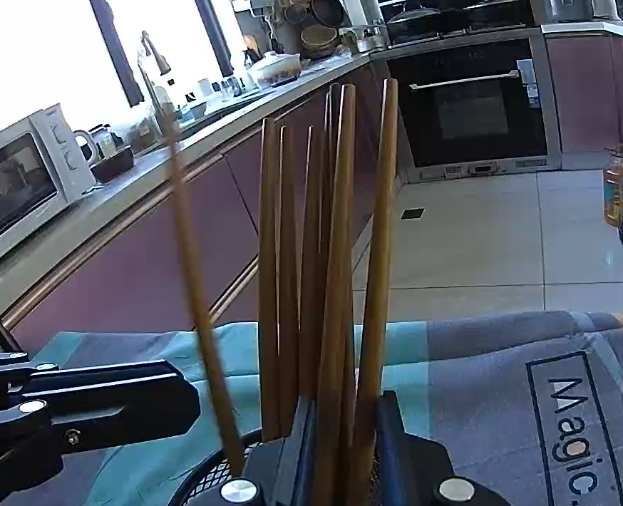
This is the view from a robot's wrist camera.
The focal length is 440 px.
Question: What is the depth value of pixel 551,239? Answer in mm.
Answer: Roughly 1522 millimeters.

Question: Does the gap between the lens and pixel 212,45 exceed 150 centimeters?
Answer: yes

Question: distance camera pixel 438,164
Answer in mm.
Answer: Close to 2278 millimeters.

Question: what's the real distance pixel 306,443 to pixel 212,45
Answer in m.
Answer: My estimate is 2.410 meters.

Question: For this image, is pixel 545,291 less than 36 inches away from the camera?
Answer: no

